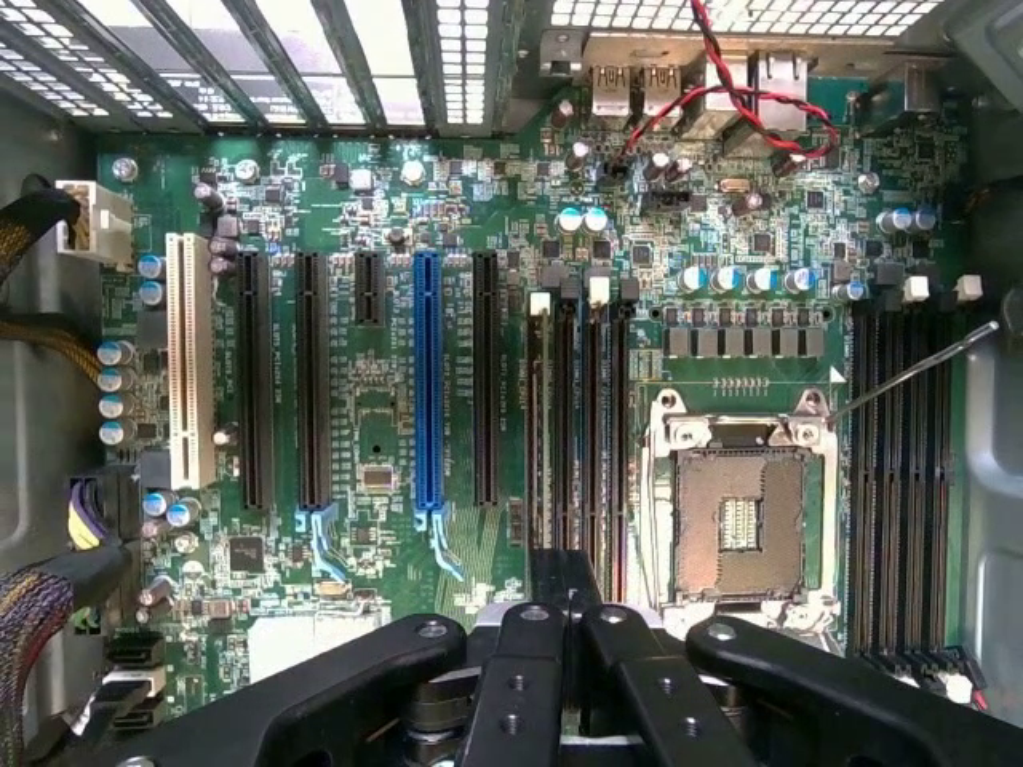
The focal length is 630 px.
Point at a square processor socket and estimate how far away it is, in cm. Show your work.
Position in the image: (737, 499)
Endpoints: (740, 453), (740, 600)
Size in pixels = 600 − 453 = 147 px
Physical size ≈ 5.6 cm
Distance from the camera = focal length × physical size ÷ size in pixels = 630 × 5.6 ÷ 147 = 24.0 cm
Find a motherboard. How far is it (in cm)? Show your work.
Position in the image: (413, 363)
Endpoints: (105, 426), (925, 351)
Size in pixels = √((925 − 105)² + (426 − 351)²) = 823 px
Physical size ≈ 29.8 cm
Distance from the camera = focal length × physical size ÷ size in pixels = 630 × 29.8 ÷ 823 = 22.8 cm
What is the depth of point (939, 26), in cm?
19.0
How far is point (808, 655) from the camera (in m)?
0.097
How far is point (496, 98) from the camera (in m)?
0.198
